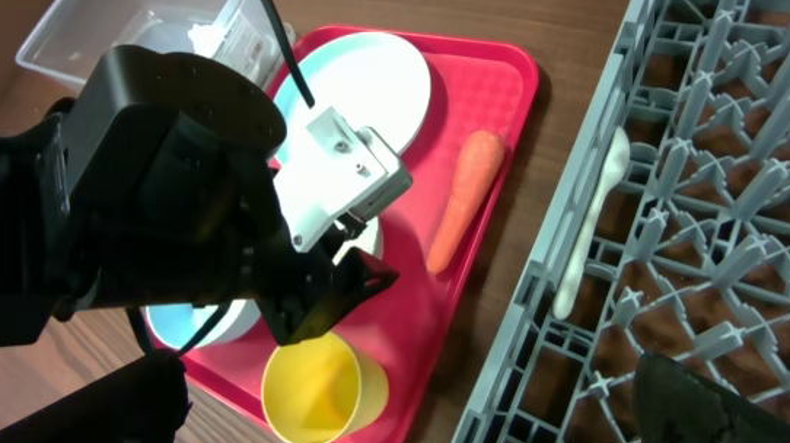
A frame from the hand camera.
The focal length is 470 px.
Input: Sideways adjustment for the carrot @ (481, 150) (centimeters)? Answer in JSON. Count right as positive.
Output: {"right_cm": 6.1}
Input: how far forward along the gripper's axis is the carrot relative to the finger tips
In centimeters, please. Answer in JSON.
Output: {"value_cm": 31.2}
